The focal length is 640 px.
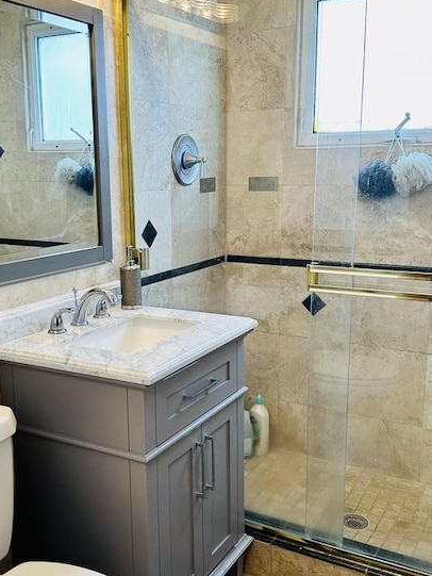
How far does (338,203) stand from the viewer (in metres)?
2.52

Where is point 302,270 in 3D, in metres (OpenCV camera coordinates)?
(0.39, -0.08, 2.89)

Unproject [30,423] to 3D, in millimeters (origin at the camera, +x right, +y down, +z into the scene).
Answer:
(-534, 389, 1826)

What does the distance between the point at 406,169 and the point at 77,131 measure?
1.35 meters

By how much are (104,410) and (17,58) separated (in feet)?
3.53

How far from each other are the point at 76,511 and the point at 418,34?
2176 mm

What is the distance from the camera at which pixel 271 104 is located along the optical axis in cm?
288

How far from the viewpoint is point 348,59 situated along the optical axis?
254 centimetres

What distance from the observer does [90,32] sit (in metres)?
2.17

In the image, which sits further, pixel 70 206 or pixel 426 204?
pixel 426 204

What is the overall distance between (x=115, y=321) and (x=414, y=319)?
1.30m

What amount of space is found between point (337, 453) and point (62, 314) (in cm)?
128

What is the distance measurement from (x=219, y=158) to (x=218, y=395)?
1.33 m

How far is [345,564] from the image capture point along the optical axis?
7.03 feet

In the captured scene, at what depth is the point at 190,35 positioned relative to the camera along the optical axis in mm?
2706

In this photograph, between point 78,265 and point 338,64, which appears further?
point 338,64

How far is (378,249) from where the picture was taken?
107 inches

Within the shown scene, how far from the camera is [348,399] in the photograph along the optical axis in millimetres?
2772

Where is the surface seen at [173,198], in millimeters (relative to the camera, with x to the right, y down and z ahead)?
(-178, -376, 2705)

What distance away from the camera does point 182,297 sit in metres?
2.76

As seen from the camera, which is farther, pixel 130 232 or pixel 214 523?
pixel 130 232
